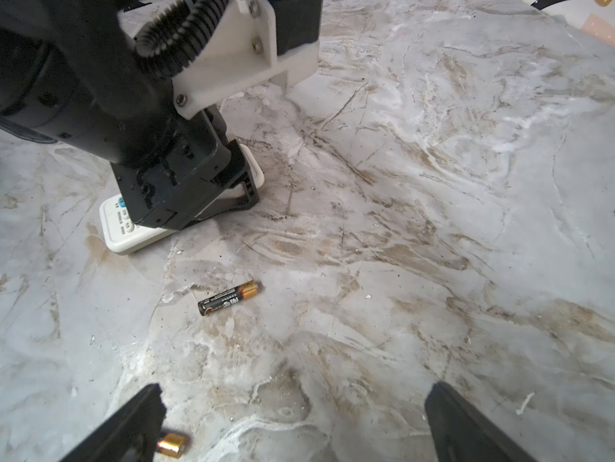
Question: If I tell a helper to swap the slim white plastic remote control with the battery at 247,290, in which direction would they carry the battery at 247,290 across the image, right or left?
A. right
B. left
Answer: B

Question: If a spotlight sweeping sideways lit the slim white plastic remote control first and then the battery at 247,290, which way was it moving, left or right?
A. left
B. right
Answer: B

